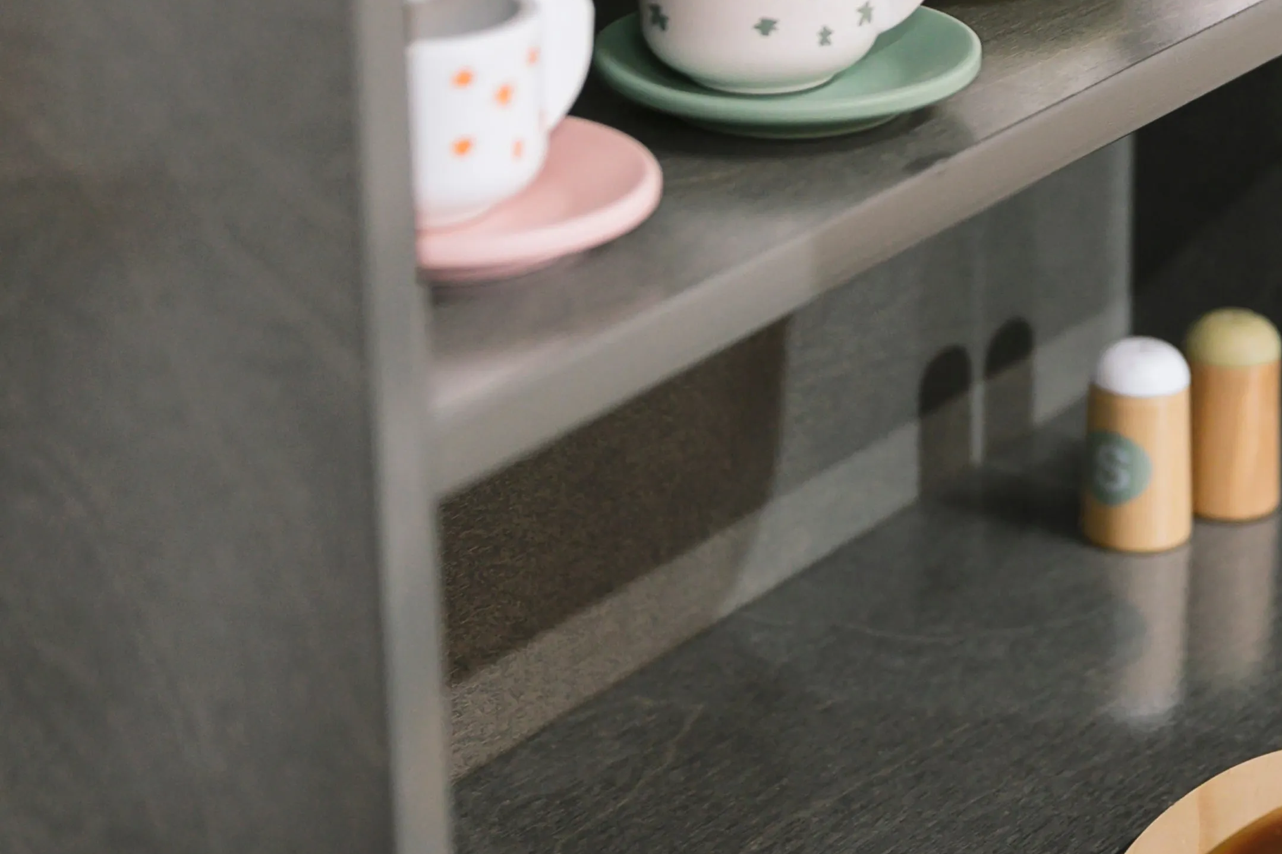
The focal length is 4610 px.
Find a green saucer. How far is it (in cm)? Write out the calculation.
Location: (814, 108)
Edge pixels: (610, 84), (980, 65)
Size in the image = sqrt((980 - 610)^2 + (84 - 65)^2) = 370 px
Actual size ≈ 9.2 cm
Distance = focal length * actual size / size in the image = 4610 * 9.2 / 370 = 114.6 cm
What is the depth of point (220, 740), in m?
1.033
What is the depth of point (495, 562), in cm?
131.1
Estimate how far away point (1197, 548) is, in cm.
148.3
